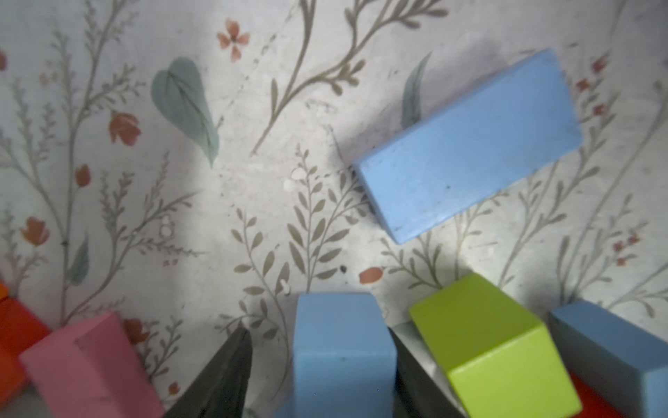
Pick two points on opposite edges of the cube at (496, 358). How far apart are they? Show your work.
Real size ≈ 3.0 cm
Opposite edges: (451, 383), (547, 330)
Size in pixels = √((547 − 451)² + (383 − 330)²) = 110 px
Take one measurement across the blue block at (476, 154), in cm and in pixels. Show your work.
Real size ≈ 3.0 cm
Opposite edges: (450, 106), (496, 191)
Size in pixels = √((496 − 450)² + (191 − 106)²) = 97 px
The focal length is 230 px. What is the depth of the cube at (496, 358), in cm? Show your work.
Distance = focal length × real size / size in pixels = 230 × 3.0 / 110 = 6.3 cm
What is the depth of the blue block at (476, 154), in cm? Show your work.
Distance = focal length × real size / size in pixels = 230 × 3.0 / 97 = 7.1 cm
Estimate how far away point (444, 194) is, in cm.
7.6
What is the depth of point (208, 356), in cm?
9.4
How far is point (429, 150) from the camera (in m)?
0.073
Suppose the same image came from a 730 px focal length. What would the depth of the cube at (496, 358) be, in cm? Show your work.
Distance = focal length × real size / size in pixels = 730 × 3.0 / 110 = 19.9 cm
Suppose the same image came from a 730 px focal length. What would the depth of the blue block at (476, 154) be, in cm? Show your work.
Distance = focal length × real size / size in pixels = 730 × 3.0 / 97 = 22.6 cm
